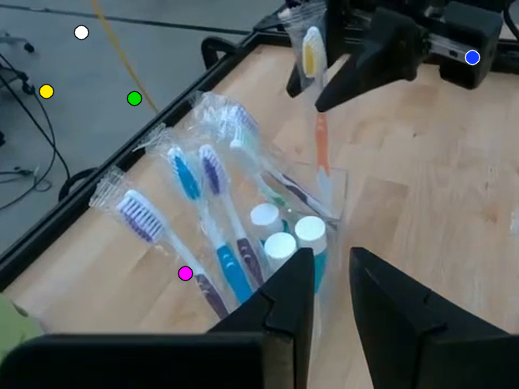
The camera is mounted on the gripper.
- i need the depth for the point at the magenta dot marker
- 14.0 inches
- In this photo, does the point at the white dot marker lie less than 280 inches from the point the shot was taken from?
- yes
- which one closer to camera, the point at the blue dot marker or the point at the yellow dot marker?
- the point at the blue dot marker
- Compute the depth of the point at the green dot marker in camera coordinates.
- 92.6 inches
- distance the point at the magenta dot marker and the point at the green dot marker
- 88.0 inches
